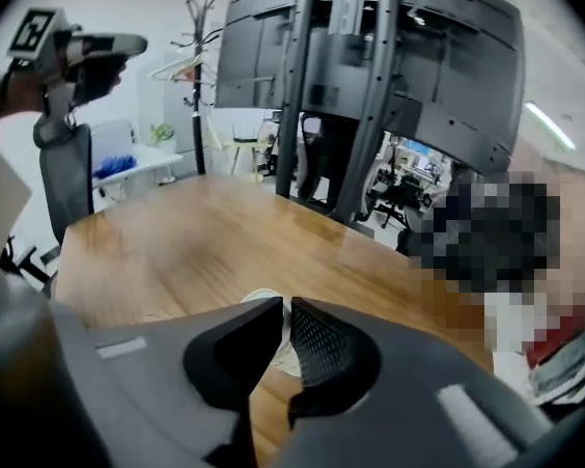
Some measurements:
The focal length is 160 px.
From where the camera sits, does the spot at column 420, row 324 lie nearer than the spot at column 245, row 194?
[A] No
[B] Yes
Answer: B
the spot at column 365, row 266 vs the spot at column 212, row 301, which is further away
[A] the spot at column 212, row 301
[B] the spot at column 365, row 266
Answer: B
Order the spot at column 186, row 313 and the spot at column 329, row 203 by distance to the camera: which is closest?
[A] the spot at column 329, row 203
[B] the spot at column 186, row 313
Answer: B
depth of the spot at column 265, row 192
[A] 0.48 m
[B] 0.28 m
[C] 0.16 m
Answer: A
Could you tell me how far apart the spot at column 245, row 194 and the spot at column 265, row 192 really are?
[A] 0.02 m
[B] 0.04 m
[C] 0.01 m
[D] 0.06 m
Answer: D
